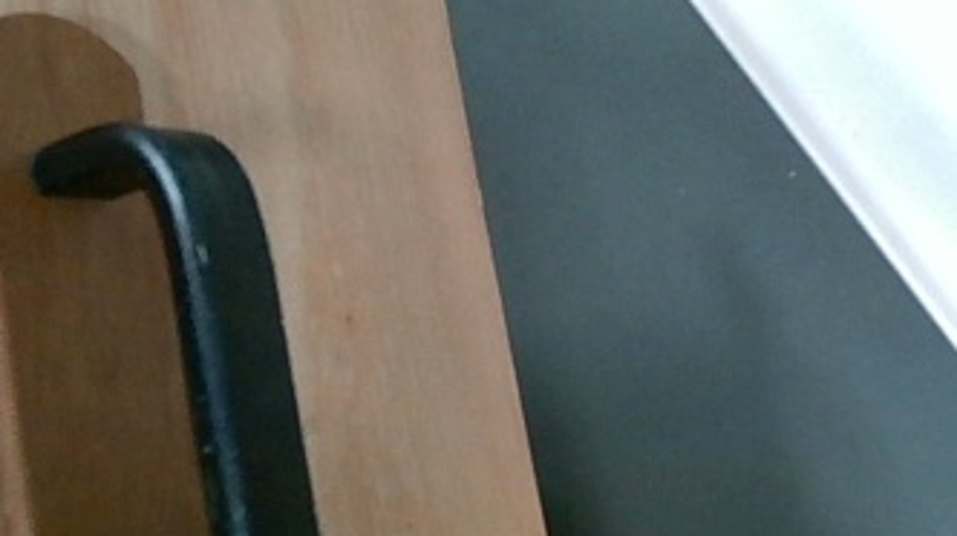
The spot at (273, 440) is 26.3 centimeters above the table.
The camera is 36.1 centimeters above the table.
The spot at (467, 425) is 16.4 centimeters above the table.
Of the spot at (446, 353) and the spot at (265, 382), the spot at (265, 382) is higher.
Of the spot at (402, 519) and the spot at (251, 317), the spot at (402, 519) is lower.
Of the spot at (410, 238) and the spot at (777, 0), the spot at (777, 0) is lower.
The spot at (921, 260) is 0.0 centimeters above the table.
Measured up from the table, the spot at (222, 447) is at 26.9 centimeters.
